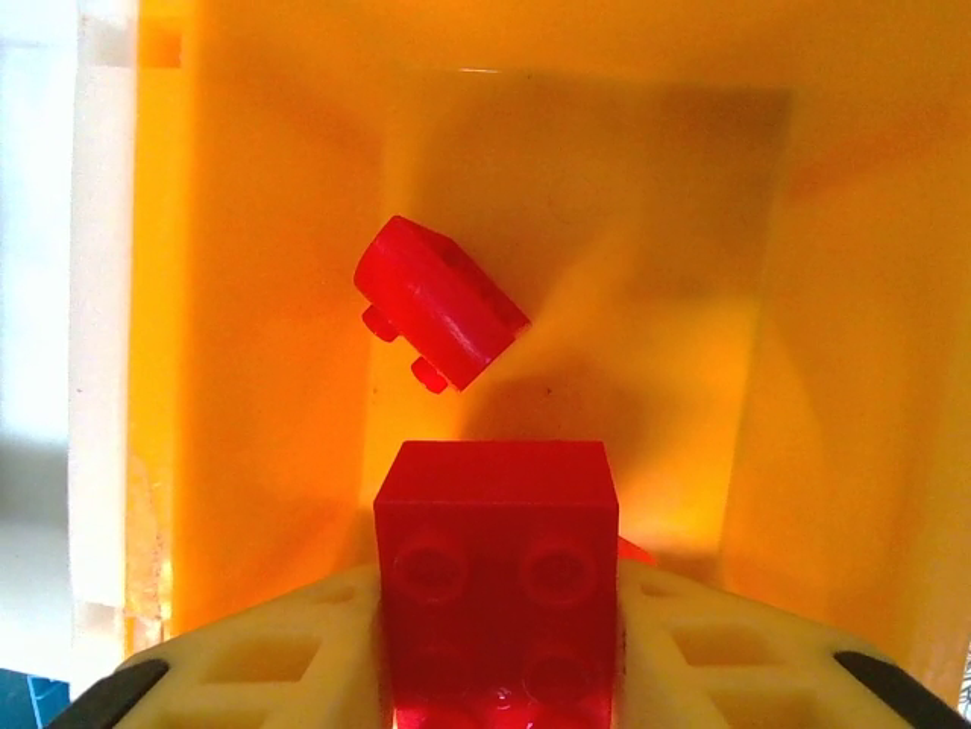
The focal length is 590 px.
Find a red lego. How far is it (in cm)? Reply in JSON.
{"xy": [496, 547], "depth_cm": 7.6}
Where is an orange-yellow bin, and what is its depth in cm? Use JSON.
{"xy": [258, 304], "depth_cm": 10.8}
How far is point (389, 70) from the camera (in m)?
0.145
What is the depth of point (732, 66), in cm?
13.4
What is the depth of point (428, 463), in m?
0.086
